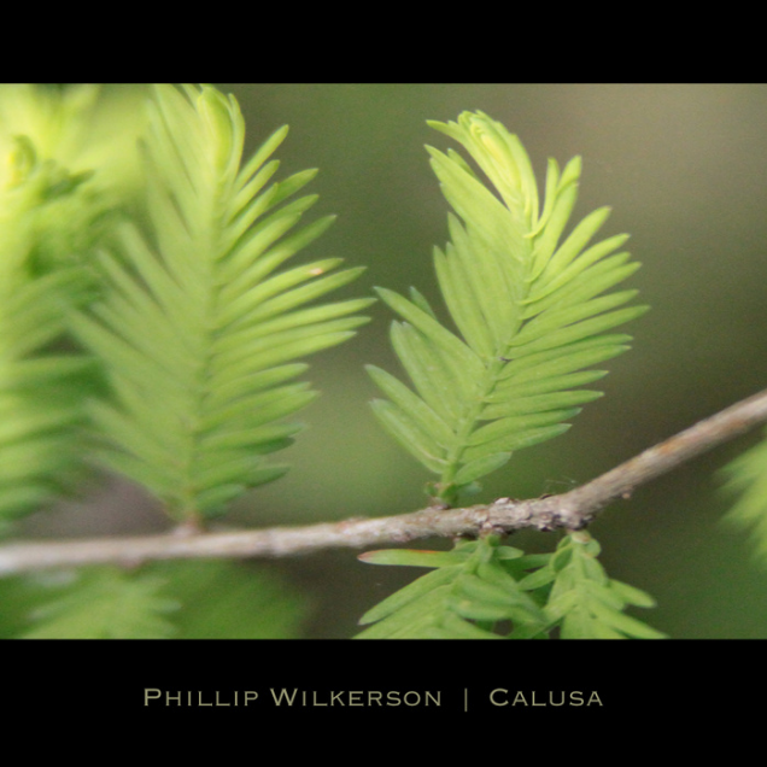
object length the leaf sprig at pixel (210, 310) (centimetres) = 4.8
width of the leaf sprig at pixel (210, 310) (centimetres) = 3.0
distance from camera to the leaf sprig at pixel (210, 310) (centimetres) = 10.7
